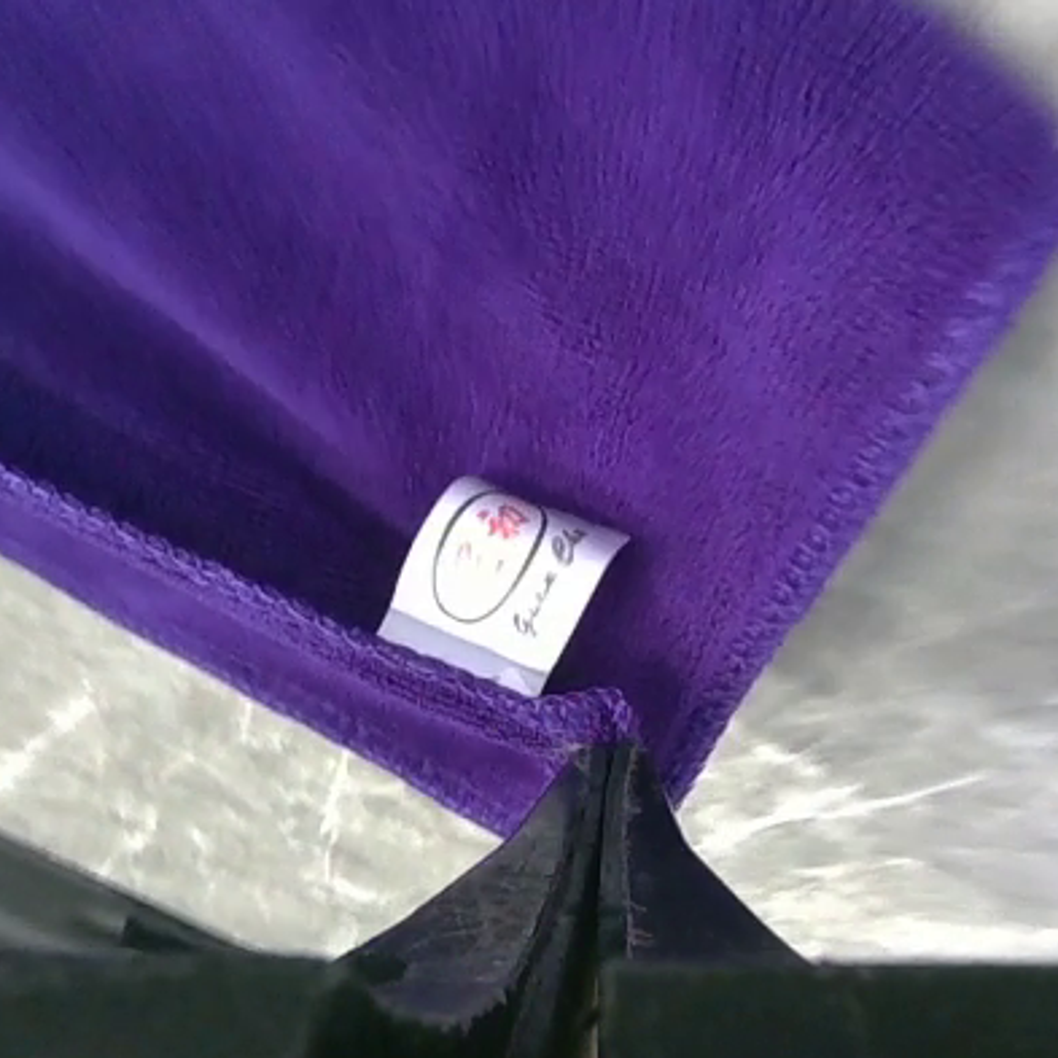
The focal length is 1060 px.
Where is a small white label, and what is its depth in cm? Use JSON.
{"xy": [499, 577], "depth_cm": 15.1}
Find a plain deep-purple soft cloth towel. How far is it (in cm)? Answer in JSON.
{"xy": [157, 289], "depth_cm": 15.8}
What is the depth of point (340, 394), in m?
0.161
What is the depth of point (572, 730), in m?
0.152
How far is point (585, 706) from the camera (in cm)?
15.1
